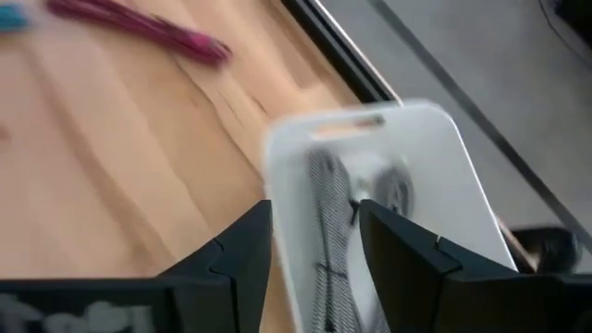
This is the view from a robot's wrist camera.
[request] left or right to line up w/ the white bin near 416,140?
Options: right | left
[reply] right
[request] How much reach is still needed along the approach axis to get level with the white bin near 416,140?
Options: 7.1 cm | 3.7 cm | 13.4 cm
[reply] 13.4 cm
